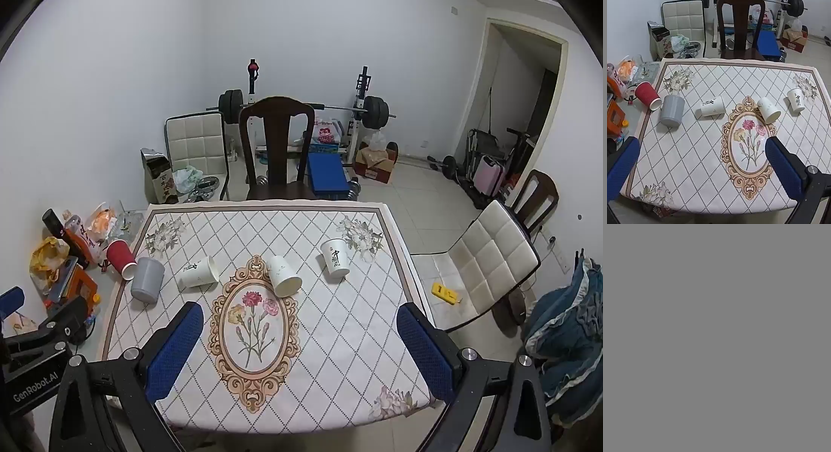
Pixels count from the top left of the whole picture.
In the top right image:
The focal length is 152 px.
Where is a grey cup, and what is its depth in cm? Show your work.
Pixel: (672, 110)
Edge pixels: (669, 126), (675, 95)
Span in pixels = sqrt((675 - 669)^2 + (126 - 95)^2) = 32 px
Physical span: about 12.2 cm
Distance from the camera = focal length * physical span / span in pixels = 152 * 12.2 / 32 = 57.9 cm
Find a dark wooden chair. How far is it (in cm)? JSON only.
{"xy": [740, 23], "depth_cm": 119.7}
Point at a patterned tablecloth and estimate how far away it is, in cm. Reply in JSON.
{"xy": [700, 159], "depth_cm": 48.8}
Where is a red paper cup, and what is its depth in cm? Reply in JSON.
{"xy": [647, 95], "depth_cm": 59.5}
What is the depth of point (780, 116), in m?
0.565
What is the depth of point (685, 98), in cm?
65.6
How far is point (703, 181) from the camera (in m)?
0.439
